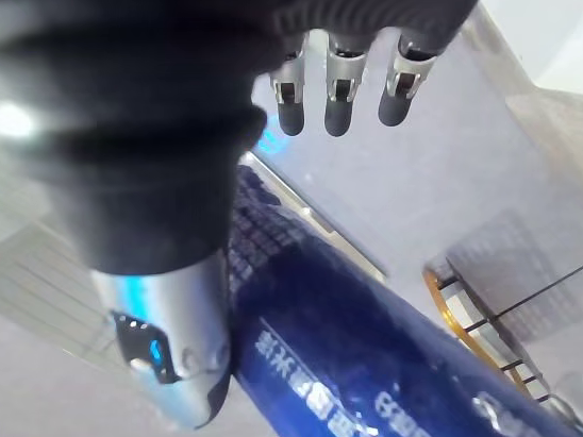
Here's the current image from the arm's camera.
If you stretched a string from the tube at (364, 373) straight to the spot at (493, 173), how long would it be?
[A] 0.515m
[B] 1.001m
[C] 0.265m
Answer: A
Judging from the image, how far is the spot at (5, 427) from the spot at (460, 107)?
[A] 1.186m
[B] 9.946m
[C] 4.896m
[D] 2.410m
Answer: A
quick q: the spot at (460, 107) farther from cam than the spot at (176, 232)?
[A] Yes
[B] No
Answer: A
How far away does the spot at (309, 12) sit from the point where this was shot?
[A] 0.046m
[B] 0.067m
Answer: B
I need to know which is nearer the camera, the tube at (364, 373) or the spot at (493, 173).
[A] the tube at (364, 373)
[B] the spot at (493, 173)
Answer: A
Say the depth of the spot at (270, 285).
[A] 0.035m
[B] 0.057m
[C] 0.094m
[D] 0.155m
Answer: C
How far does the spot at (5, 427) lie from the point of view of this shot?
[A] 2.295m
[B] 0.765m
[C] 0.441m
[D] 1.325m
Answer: B
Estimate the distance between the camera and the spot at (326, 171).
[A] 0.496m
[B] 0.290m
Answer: A
